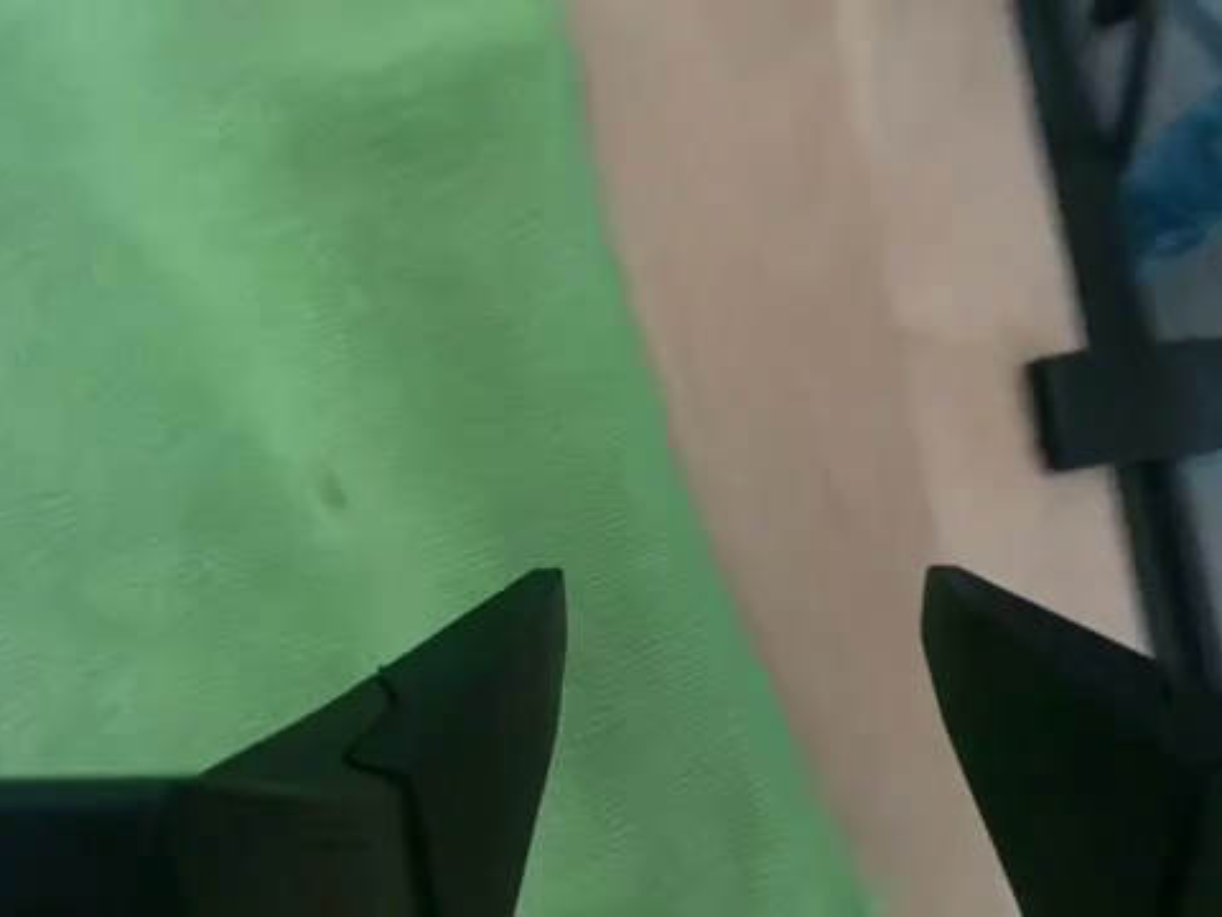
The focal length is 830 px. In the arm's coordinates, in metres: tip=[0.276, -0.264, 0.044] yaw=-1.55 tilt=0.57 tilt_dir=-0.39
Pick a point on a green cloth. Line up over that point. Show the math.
Green cloth: pixel (255, 406)
Where the gripper would land: (663, 610)
Gap right in the image ≈ -0.074 m
Gap up in the image ≈ 0.036 m
Image right, in the arm's axes = (cos(yaw), sin(yaw)) = (cos(-1.55), sin(-1.55)) = (0.021, -1.000)
Image up, in the arm's axes = (-sin(yaw), cos(yaw)) = (1.000, 0.021)
Move = gap right * image right + gap up * image up = -0.074 * (0.021, -1.000) + 0.036 * (1.000, 0.021) = (0.034, 0.075) m
New position = tip + move = (0.276, -0.264) + (0.034, 0.075) = (0.310, -0.189) m
Length of the move = sqrt(0.034^2 + 0.075^2) = 0.082 m
Lined up before moving (within 0.02 m)? 0.082 >= 0.02, so no
